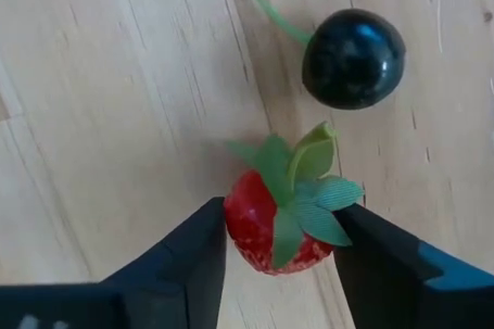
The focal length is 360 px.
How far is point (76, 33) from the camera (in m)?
0.103
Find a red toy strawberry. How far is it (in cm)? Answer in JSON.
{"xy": [285, 198], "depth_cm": 9.2}
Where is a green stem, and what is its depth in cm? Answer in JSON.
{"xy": [288, 27], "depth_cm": 9.7}
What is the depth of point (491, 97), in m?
0.096
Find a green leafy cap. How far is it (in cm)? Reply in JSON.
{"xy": [312, 193], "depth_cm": 9.3}
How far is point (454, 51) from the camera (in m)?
0.094
